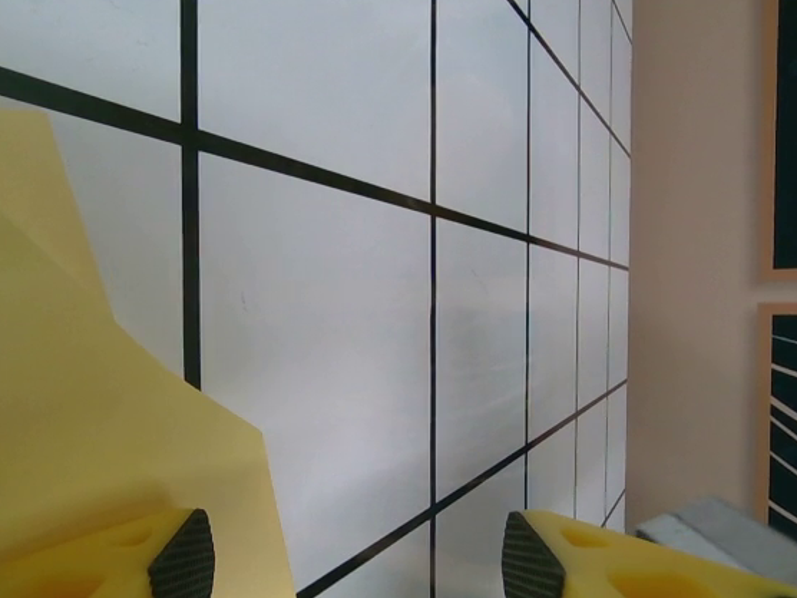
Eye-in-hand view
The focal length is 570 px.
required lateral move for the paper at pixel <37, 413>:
Left.
